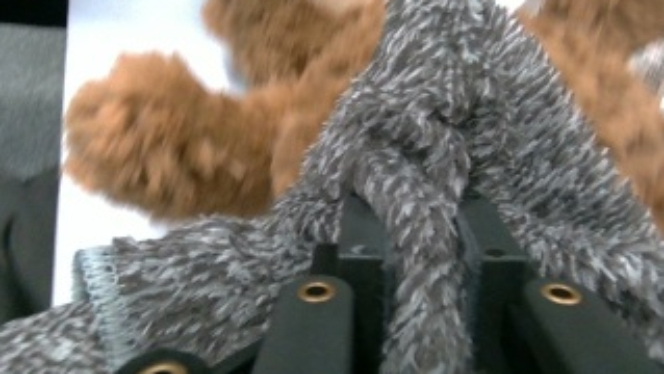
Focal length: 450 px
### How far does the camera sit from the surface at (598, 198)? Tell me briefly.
The camera is 90 mm from the surface at (598, 198).

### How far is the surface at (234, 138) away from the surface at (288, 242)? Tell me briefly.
My estimate is 98 mm.

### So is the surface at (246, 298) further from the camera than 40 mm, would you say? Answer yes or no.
yes

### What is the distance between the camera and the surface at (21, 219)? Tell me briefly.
About 331 mm from the camera.

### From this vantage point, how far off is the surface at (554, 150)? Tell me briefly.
The camera is 96 mm from the surface at (554, 150).

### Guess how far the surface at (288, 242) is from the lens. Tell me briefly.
95 mm.

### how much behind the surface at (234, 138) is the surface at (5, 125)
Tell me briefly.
The surface at (5, 125) is 999 mm farther back.

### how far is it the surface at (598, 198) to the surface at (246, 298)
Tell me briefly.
Best guess: 74 mm.

